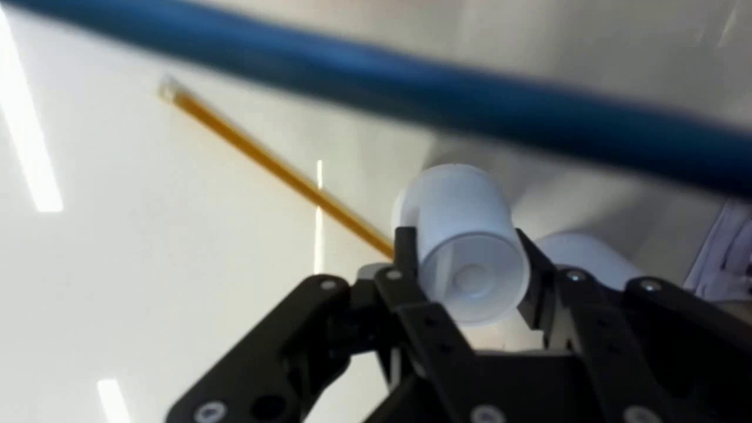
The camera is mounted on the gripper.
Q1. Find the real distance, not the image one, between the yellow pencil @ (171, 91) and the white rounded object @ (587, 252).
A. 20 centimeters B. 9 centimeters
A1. A

